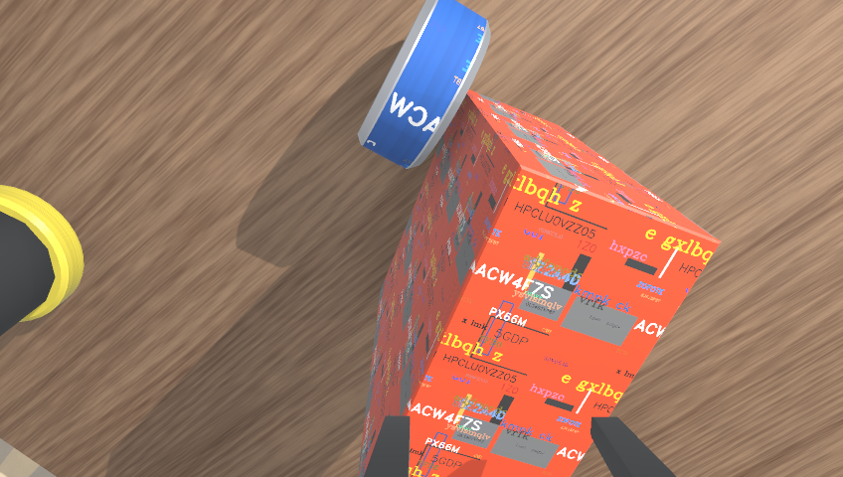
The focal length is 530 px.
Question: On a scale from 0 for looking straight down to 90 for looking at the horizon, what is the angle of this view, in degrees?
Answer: 22

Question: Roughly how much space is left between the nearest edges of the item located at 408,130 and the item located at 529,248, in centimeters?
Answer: 0.7

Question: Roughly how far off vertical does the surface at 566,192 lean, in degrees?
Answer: 89

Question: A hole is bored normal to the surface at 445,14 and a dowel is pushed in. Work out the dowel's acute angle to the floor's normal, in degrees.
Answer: 53

